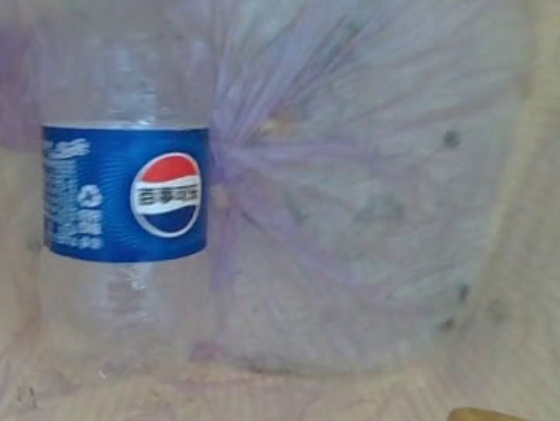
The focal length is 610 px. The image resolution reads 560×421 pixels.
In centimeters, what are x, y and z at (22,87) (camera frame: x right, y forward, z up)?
(-10.3, 23.2, 4.9)

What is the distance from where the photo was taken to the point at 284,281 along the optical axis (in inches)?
10.34

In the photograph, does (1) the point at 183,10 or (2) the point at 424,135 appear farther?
(2) the point at 424,135

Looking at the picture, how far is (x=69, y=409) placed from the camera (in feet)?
0.727

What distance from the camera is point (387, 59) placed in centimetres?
24.4

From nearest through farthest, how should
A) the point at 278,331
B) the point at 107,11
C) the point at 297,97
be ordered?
the point at 107,11, the point at 297,97, the point at 278,331

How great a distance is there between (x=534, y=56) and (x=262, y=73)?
0.106m

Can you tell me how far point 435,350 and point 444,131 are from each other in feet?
0.309

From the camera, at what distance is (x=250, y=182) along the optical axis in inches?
9.70

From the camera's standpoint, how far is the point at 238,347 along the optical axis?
270 mm

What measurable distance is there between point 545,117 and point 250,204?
121 millimetres

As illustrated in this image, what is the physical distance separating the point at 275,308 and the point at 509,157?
0.114m

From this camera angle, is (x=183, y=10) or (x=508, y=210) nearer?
(x=183, y=10)

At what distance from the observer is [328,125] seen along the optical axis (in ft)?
0.802

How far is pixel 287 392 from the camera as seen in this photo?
10.31 inches

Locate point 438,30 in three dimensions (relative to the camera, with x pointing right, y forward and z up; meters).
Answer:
(0.061, 0.244, 0.070)

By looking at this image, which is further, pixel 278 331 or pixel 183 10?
pixel 278 331

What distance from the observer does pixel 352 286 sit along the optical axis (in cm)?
26.5

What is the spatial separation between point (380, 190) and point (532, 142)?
0.063m

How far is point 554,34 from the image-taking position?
24.7 centimetres

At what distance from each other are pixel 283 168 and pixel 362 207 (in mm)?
38

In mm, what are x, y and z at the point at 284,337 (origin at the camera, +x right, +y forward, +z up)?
(2, 270, -56)

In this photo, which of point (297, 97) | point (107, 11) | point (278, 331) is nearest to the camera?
point (107, 11)
